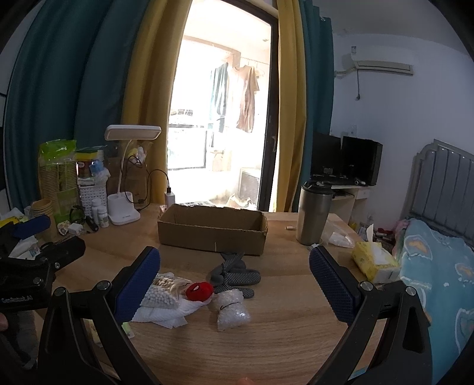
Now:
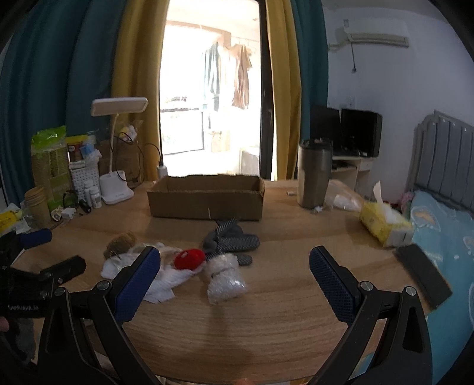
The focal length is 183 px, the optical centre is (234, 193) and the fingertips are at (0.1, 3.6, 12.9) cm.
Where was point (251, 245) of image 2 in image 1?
[254, 280]
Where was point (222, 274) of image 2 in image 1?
[230, 307]
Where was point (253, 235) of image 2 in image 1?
[255, 271]
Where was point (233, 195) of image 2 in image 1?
[238, 232]
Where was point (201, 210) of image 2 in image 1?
[208, 243]
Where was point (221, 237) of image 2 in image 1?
[227, 272]
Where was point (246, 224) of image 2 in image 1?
[249, 259]
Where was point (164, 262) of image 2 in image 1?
[177, 292]
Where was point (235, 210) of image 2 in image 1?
[240, 246]
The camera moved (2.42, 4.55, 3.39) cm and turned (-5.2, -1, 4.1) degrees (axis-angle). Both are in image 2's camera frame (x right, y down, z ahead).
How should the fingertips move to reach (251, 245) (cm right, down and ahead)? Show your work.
Same point in image 1: (254, 280)
Lens distortion: too large to triangulate
Depth by eye: about 30.0 cm
Right of the camera: about 3.0 cm
Down from the camera: about 8.7 cm
Offset = (right, down, depth) - fingertips = (3.0, 8.7, 30.0) - (0.1, 3.6, 12.9) = (2.9, 5.1, 17.1) cm
If I closed now, would that point be between the fingertips? no
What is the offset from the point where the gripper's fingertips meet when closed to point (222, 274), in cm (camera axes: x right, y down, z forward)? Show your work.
Same point in image 1: (230, 307)
Lens distortion: too large to triangulate
Depth by eye: about 21.3 cm
Right of the camera: about -1.4 cm
Down from the camera: about 10.0 cm
Offset = (right, down, depth) - fingertips = (-1.4, 10.0, 21.3) - (0.1, 3.6, 12.9) = (-1.5, 6.4, 8.4) cm
If I closed now, would that point be between the fingertips? no
